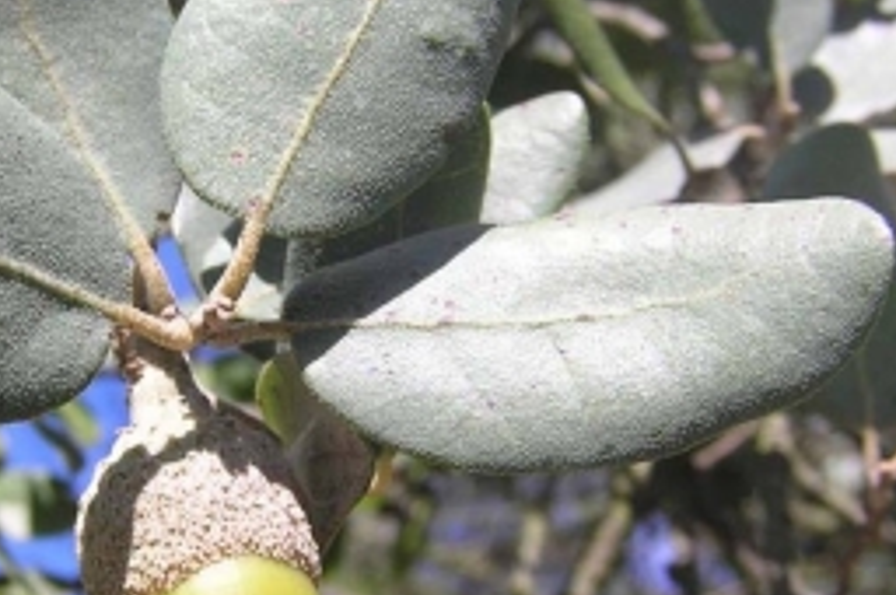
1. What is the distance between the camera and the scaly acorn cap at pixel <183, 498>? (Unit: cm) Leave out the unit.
15
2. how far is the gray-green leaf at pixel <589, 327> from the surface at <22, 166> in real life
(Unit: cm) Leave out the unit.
3
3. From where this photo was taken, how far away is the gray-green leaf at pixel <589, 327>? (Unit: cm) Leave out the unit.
15
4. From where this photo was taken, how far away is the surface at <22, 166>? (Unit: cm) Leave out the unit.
15
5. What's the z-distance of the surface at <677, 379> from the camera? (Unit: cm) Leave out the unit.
15
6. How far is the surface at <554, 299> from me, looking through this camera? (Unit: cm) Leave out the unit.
15
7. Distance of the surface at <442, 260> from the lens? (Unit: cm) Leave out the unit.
16
